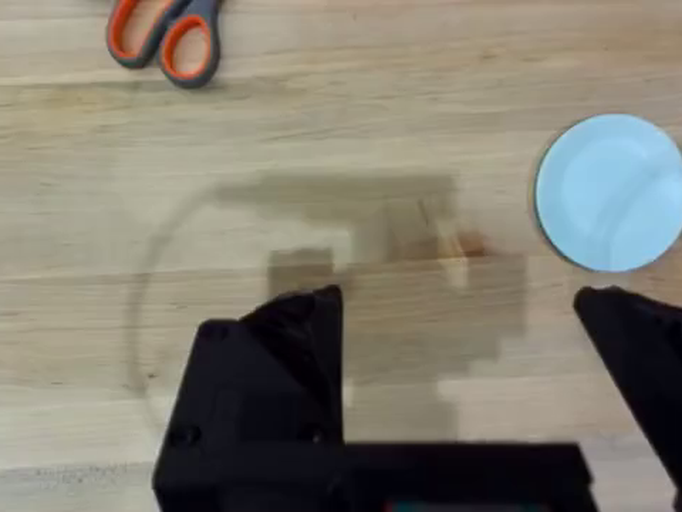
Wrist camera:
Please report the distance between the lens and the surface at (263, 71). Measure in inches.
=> The distance between the camera and the surface at (263, 71) comes out to 14.8 in.
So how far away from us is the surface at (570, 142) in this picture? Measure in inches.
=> From the lens, the surface at (570, 142) is about 14.9 in away.
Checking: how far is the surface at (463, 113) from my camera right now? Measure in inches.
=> Looking through the camera, the surface at (463, 113) is about 15.0 in away.
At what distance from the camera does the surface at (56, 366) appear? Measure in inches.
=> By my estimate, the surface at (56, 366) is 14.8 in from the camera.
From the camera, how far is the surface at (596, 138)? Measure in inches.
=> By my estimate, the surface at (596, 138) is 15.0 in from the camera.
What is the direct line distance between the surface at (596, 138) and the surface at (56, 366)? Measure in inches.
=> A straight line from the surface at (596, 138) to the surface at (56, 366) would be 16.9 in long.
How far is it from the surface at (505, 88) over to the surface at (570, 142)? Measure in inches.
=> The distance of the surface at (505, 88) from the surface at (570, 142) is about 2.4 in.
